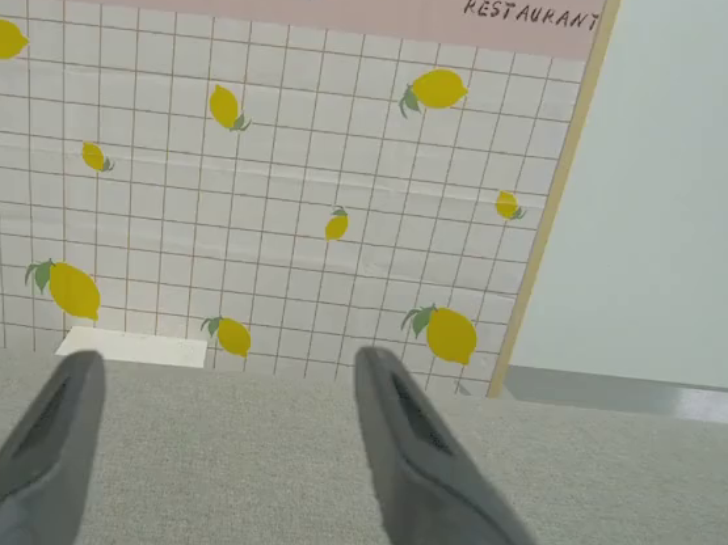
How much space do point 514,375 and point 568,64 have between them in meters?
0.587

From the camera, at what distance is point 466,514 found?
0.096 meters

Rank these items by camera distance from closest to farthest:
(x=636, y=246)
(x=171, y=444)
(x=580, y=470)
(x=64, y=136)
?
(x=171, y=444), (x=580, y=470), (x=64, y=136), (x=636, y=246)

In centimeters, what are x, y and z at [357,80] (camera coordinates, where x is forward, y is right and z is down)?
(91.6, -1.3, -25.8)

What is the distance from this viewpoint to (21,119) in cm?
85.3

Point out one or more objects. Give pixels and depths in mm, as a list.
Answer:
- lemon-printed screen (156, 178): 915 mm

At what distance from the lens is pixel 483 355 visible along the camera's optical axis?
109.4 cm

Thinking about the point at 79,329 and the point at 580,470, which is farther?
the point at 79,329

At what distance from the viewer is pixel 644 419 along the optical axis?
56.2 cm

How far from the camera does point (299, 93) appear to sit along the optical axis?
2.981 ft

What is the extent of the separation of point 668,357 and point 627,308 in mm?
139

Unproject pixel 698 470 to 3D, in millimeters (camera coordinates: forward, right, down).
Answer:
(490, 223, 137)

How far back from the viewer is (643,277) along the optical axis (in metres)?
1.275

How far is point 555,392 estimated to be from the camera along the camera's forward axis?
133.2cm

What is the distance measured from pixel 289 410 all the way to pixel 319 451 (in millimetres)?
52

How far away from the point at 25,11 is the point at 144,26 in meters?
0.161

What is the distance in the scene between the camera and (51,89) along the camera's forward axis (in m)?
0.847
